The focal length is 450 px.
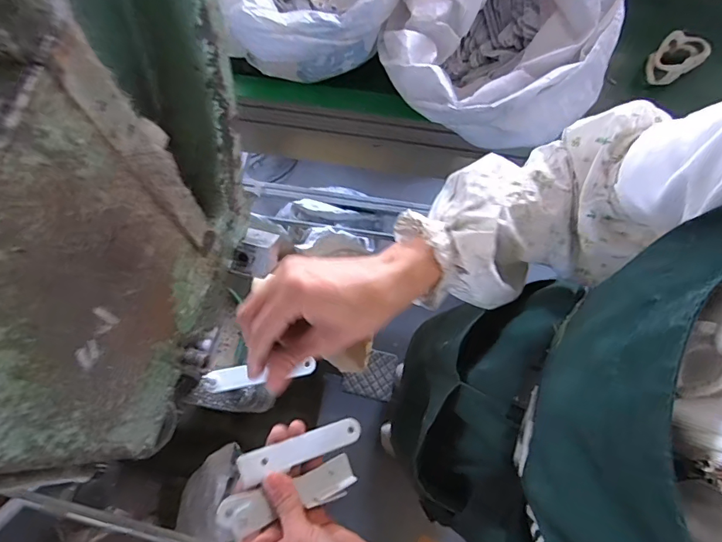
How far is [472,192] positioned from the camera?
331mm

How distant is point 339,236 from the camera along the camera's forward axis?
1341mm

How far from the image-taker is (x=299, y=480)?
1.148ft

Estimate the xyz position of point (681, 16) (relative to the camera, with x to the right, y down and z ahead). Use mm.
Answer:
(611, -485, 850)

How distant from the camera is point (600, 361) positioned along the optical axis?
232 millimetres

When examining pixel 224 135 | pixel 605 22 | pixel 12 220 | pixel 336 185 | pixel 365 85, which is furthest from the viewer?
pixel 336 185

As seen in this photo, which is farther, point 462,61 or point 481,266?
point 462,61

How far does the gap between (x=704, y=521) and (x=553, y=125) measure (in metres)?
0.518

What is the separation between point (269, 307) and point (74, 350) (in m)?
0.191

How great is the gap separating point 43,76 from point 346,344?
244mm

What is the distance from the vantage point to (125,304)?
0.136m

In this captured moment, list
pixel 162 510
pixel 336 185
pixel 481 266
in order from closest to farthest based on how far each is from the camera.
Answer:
pixel 481 266 → pixel 162 510 → pixel 336 185

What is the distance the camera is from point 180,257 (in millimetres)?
167

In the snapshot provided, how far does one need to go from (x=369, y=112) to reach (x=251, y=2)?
23.6 cm

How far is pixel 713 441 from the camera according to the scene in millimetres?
169

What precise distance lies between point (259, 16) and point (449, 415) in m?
0.502

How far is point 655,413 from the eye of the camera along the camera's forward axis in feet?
0.560

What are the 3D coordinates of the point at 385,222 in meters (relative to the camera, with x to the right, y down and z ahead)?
(0.081, -0.158, 1.454)

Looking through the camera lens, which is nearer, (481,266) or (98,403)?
(98,403)

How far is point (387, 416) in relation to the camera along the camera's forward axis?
4.167 feet

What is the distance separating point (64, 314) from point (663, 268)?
0.872ft

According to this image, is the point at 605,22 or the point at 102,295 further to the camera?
the point at 605,22

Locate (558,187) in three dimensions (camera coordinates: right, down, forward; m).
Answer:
(0.156, -0.066, 0.352)
